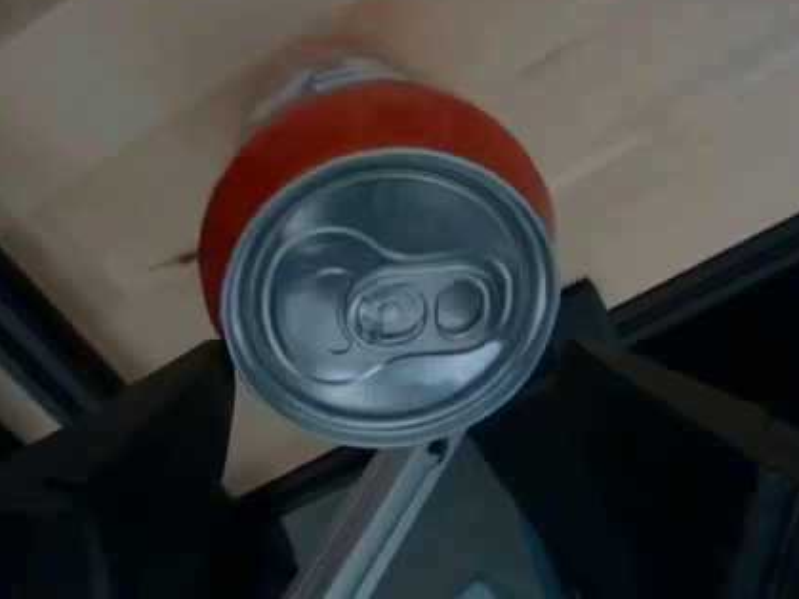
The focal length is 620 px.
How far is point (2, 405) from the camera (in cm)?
24.8
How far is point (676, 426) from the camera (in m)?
0.075
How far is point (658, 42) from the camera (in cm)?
20.6
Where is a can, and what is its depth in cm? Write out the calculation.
Location: (376, 256)
Edges: (219, 182), (546, 346)
Apparent size = sqrt((546 - 219)**2 + (346 - 182)**2) = 366 px
True size ~ 6.1 cm
Distance = focal length * true size / apparent size = 620 * 6.1 / 366 = 10.3 cm
